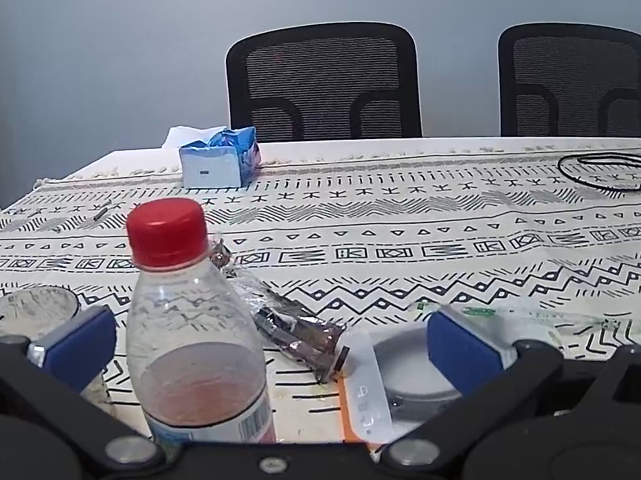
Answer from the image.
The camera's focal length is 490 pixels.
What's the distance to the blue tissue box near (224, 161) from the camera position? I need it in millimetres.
785 millimetres
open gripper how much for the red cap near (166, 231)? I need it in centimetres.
3.1 centimetres
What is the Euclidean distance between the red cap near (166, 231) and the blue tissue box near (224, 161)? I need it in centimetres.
60.6 centimetres
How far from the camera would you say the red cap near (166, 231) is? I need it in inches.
7.3 inches
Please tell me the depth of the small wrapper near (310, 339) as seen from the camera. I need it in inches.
13.7 inches
